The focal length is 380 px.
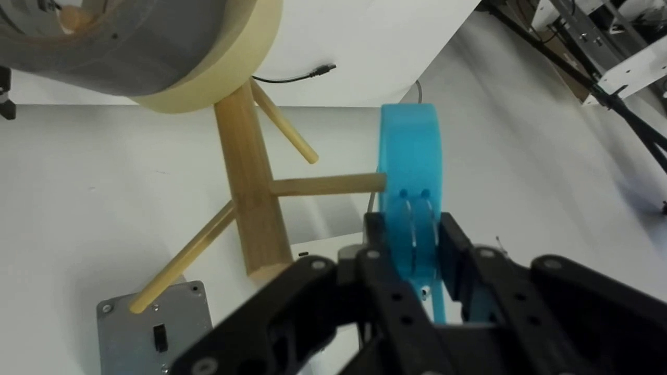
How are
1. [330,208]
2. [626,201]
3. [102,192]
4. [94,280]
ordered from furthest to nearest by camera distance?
[626,201] → [330,208] → [102,192] → [94,280]

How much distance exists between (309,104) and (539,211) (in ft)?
2.01

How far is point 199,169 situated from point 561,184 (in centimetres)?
90.8

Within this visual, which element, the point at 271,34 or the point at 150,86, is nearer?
the point at 150,86

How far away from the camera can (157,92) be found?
19.5 centimetres

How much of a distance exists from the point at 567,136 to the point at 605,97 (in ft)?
1.21

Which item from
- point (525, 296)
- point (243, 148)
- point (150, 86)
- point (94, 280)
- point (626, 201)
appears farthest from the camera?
point (626, 201)

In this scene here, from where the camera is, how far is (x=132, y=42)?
148 millimetres

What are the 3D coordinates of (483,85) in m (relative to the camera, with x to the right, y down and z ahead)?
(0.423, -0.293, 1.092)

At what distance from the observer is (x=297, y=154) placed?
2.176ft

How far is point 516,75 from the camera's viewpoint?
1.21 m

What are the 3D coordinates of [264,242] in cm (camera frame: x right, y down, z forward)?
(-3.4, 2.6, 18.6)

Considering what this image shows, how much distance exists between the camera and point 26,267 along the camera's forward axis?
43.1 cm

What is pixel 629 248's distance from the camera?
98.3 centimetres

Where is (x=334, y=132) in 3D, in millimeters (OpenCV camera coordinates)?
(-1, -108, 730)

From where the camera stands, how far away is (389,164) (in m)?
0.16

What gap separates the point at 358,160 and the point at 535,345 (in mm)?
645

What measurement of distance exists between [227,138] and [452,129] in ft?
2.61

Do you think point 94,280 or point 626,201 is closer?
point 94,280

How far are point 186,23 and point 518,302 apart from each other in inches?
6.43

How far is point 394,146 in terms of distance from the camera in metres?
0.16

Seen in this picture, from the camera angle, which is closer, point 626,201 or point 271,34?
point 271,34

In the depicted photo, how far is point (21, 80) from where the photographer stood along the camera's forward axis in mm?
462
